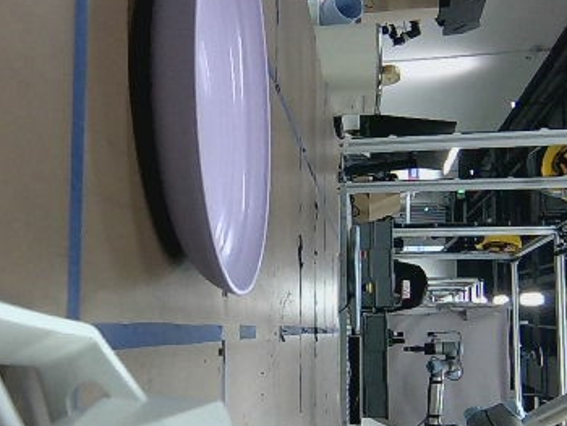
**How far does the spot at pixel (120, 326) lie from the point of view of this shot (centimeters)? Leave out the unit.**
27.4

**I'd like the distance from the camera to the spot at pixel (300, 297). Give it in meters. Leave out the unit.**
0.940

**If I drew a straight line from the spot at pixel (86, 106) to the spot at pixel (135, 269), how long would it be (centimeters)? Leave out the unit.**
7.5

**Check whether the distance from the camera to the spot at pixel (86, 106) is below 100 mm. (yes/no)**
no

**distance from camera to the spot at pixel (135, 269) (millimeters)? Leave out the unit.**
293

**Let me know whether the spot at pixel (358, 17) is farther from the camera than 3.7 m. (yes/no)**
no

